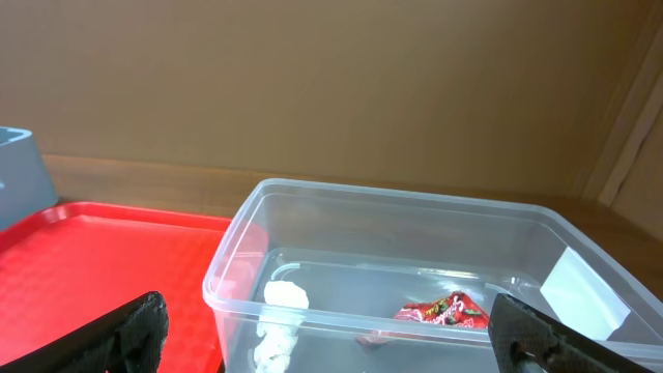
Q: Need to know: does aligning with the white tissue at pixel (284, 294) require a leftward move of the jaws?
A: Yes.
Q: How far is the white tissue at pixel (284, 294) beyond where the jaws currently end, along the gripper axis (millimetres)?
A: Approximately 157 millimetres.
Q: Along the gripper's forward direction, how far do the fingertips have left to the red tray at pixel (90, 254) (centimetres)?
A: Approximately 23.5 centimetres.
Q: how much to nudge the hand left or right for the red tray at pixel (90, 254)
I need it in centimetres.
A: Left by 26.9 centimetres.
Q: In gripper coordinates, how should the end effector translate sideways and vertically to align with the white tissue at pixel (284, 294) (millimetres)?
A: Left by 40 millimetres, down by 139 millimetres.
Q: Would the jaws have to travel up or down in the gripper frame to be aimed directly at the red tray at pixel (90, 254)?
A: Down.
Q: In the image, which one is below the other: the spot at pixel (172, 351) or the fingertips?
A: The spot at pixel (172, 351).
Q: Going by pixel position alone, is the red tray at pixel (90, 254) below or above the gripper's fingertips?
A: Above.
